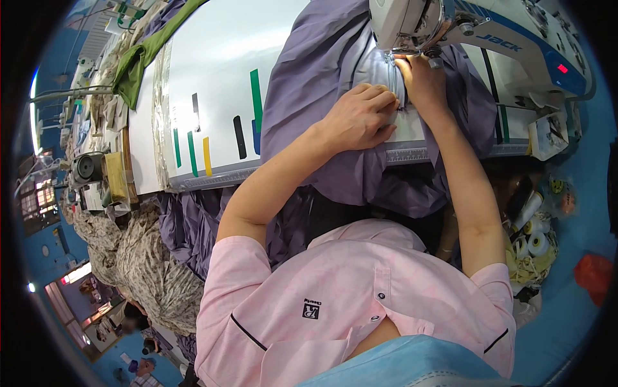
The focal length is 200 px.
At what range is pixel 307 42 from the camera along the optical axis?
0.271 m

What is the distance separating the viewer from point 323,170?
0.349 metres

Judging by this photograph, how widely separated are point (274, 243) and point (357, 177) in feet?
1.108

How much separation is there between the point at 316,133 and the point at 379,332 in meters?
0.284

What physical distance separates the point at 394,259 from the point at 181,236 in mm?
751

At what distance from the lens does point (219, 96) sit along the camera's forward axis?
0.354m

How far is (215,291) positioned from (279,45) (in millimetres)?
417

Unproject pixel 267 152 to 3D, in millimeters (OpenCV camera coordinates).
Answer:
(-95, -64, 352)

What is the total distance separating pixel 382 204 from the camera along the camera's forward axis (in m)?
0.539

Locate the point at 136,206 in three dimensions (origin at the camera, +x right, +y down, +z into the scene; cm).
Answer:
(-70.9, 7.1, 52.4)

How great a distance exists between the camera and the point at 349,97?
0.273m

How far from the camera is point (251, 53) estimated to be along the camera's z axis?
318mm

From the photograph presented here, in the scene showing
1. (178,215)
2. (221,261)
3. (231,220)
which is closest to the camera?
(221,261)

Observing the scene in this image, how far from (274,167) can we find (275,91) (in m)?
0.138

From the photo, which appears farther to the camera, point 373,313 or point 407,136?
point 407,136

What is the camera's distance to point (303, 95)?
0.310 meters

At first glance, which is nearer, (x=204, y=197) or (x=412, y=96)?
(x=412, y=96)

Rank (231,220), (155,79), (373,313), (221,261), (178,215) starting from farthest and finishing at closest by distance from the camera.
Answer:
(178,215) → (155,79) → (231,220) → (221,261) → (373,313)

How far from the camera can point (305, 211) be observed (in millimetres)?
583

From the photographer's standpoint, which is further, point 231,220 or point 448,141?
point 231,220

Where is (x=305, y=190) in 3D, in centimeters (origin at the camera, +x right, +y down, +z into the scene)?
(-4.1, 0.9, 57.8)

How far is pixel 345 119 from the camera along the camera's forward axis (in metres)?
0.281

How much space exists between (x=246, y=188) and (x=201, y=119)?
222mm
